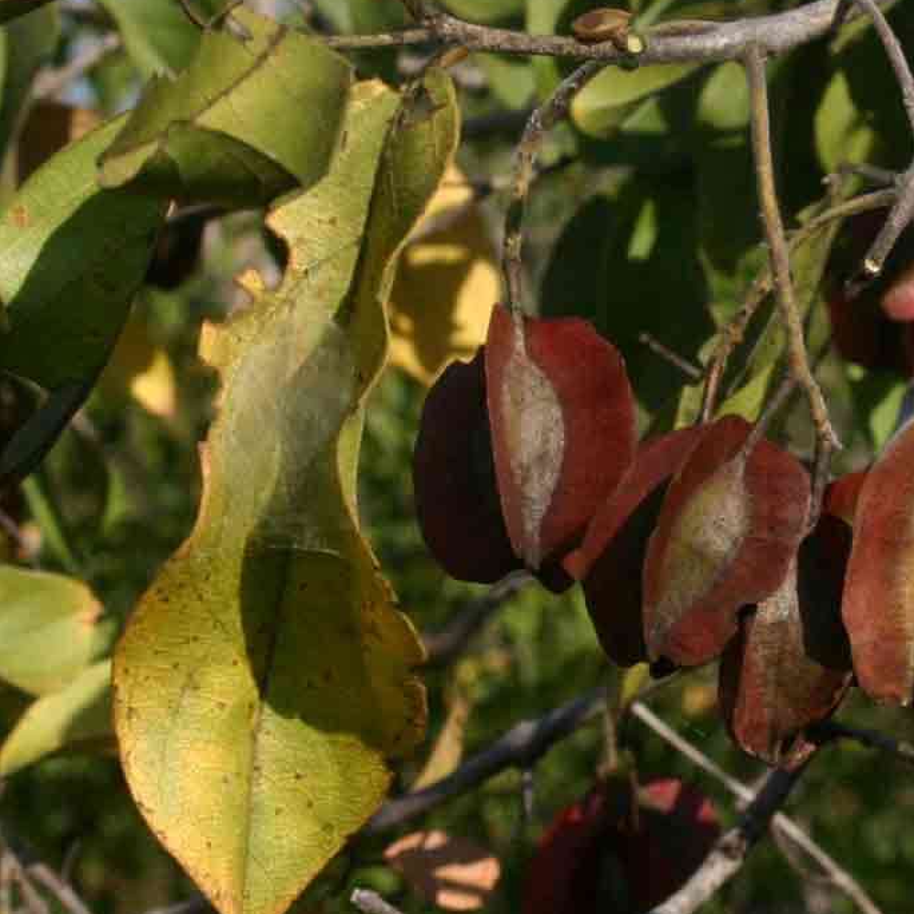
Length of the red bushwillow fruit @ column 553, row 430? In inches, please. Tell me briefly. About 1.3 in.
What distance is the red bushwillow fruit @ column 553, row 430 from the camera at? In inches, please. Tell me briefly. 16.6 in or so.
